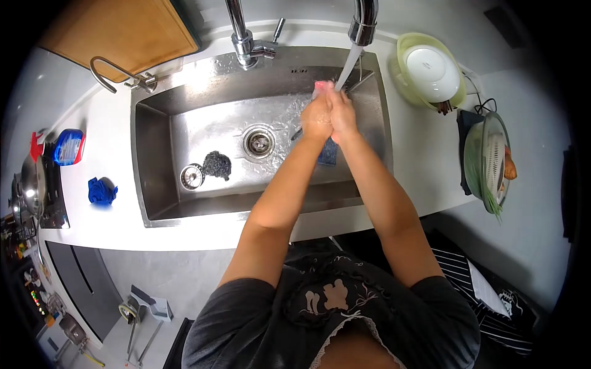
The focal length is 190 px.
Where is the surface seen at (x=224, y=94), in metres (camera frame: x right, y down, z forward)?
(-0.208, -0.324, 0.535)

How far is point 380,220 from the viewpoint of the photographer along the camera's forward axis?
296 millimetres

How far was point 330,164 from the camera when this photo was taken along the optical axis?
2.210 ft

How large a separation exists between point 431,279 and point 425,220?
2.678ft

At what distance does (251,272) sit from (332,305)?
5.36 inches

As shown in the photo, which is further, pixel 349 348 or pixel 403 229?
pixel 403 229

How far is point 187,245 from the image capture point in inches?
19.74

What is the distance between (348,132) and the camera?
0.32 meters

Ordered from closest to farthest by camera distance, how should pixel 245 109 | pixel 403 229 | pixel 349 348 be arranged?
pixel 349 348
pixel 403 229
pixel 245 109

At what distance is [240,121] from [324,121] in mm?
385

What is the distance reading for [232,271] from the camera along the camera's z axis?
0.23 meters

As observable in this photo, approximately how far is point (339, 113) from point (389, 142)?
0.24 metres

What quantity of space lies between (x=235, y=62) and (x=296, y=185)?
0.36 meters

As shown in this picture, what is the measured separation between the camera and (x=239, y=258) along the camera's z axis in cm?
24.4

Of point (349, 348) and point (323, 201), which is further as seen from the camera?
point (323, 201)

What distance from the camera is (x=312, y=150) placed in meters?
0.33

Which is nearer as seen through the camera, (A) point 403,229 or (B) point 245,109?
(A) point 403,229

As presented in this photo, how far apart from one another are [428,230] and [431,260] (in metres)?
0.78

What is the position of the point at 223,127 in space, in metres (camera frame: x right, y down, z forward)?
(-0.228, -0.232, 0.614)

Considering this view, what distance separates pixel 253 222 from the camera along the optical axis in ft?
0.92

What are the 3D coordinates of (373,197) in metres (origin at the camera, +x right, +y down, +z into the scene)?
(0.152, 0.007, 0.309)

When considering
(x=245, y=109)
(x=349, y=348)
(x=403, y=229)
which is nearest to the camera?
(x=349, y=348)

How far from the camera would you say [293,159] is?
32.5 centimetres
